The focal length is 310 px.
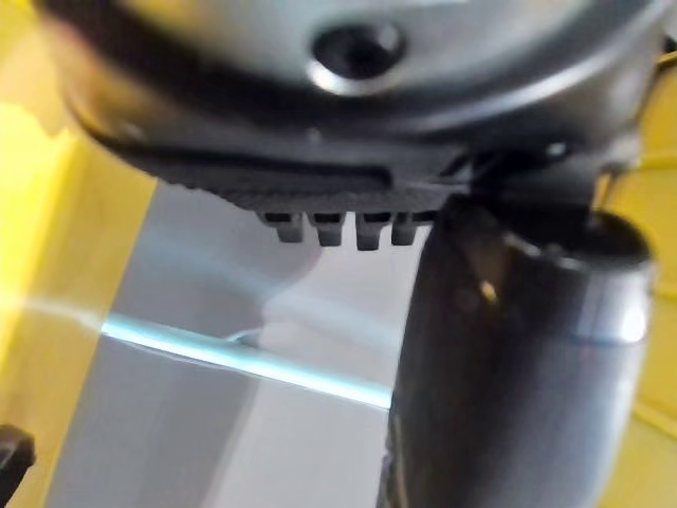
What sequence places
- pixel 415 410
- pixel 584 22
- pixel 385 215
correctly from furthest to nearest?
pixel 385 215
pixel 415 410
pixel 584 22

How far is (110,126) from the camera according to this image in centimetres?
4.9

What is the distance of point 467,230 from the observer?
55 mm

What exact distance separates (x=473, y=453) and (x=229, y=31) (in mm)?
73

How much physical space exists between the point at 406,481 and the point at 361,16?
0.084 metres

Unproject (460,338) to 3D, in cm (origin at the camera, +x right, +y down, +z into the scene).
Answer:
(1.8, 1.1, 5.4)

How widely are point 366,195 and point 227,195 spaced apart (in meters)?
0.030

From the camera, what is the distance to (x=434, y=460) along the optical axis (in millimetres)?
60

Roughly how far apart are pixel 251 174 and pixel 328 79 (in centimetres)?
2.1

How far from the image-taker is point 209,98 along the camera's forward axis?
0.045 m

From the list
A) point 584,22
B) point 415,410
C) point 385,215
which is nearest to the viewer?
point 584,22

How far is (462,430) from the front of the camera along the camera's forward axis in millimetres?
54

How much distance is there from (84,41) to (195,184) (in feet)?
0.082

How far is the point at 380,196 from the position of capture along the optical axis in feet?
0.220

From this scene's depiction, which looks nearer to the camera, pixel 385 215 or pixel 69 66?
pixel 69 66

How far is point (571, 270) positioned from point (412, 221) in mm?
65

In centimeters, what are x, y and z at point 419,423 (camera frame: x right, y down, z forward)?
(1.3, 3.1, 6.4)

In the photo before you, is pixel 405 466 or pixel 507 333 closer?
pixel 507 333

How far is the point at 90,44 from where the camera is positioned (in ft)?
0.139

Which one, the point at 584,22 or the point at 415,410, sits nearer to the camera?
the point at 584,22

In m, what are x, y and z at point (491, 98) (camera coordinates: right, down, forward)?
(0.020, -0.025, 0.045)

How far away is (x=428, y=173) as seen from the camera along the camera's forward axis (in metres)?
0.055

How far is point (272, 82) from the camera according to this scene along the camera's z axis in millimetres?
45
